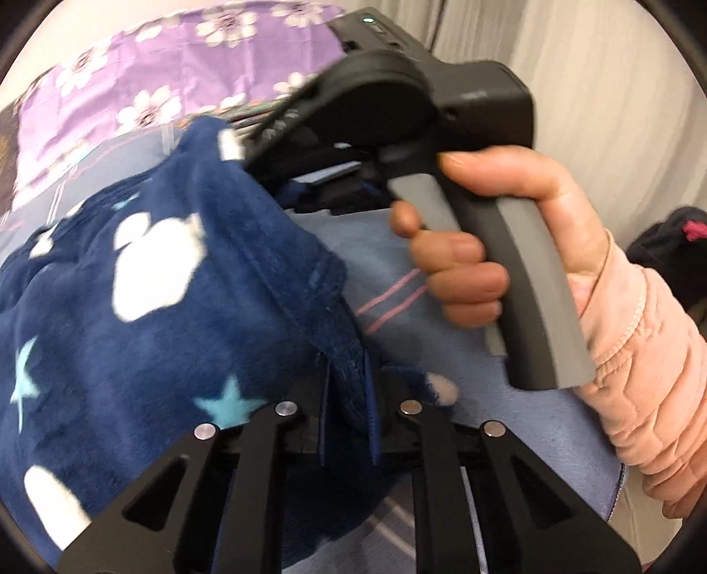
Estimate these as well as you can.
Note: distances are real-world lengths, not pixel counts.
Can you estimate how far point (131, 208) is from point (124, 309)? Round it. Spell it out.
eight centimetres
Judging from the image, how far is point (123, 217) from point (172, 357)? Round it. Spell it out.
twelve centimetres
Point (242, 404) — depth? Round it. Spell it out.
nine centimetres
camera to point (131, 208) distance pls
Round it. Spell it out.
fourteen centimetres
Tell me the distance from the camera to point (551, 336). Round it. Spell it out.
nine centimetres
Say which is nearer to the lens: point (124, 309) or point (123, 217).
point (124, 309)
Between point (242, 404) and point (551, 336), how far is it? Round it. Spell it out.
thirteen centimetres
